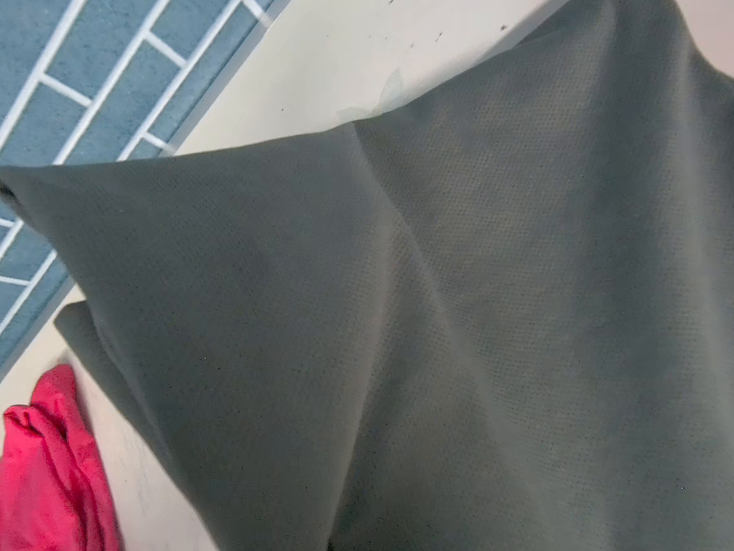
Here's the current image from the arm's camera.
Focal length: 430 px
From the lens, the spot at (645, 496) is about fifteen centimetres away.
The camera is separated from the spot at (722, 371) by sixteen centimetres.
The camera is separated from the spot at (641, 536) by fifteen centimetres.
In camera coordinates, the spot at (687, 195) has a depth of eighteen centimetres.
